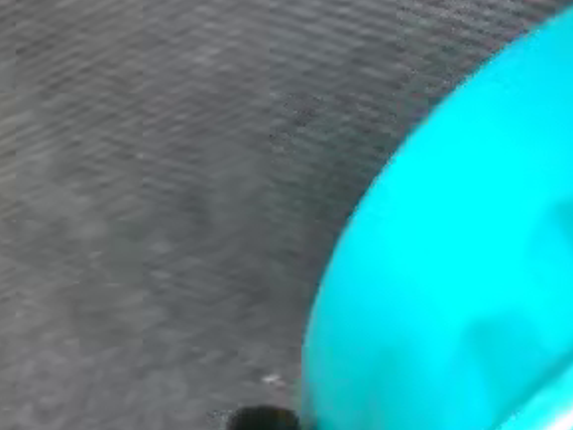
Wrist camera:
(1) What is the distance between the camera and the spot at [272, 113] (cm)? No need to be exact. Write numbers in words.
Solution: Seventeen centimetres
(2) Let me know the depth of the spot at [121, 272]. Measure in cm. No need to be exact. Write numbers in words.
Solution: Eighteen centimetres
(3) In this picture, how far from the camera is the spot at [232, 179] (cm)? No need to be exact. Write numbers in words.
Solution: Seventeen centimetres
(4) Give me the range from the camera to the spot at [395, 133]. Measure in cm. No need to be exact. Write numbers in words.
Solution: Seventeen centimetres
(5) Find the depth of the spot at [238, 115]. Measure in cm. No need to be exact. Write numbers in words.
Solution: Seventeen centimetres
